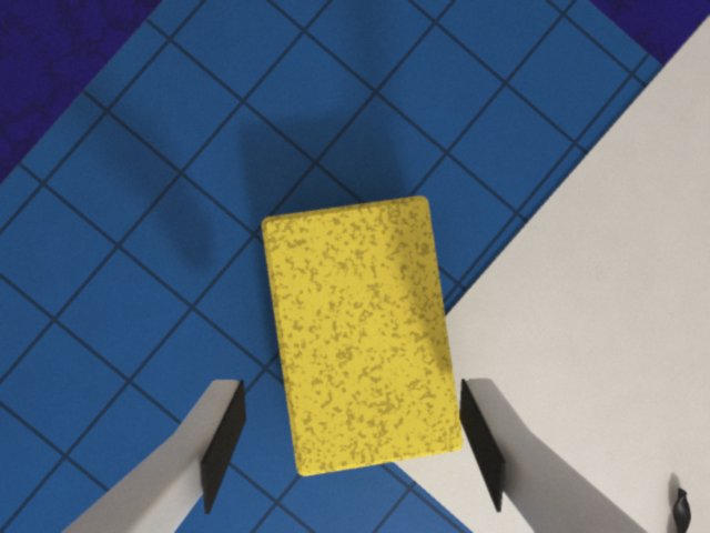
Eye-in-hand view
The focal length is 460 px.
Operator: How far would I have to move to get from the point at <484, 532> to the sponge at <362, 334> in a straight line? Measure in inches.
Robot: It comes to 4.1 inches.
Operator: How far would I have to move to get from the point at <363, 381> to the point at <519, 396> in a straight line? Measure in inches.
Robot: It comes to 2.9 inches.
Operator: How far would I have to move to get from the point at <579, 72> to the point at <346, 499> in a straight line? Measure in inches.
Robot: It comes to 7.9 inches.
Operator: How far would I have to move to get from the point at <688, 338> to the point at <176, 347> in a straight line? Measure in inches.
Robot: It comes to 8.3 inches.
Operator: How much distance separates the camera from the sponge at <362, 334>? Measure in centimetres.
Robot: I'd say 15.4 centimetres.
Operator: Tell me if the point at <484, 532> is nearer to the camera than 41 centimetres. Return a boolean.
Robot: True
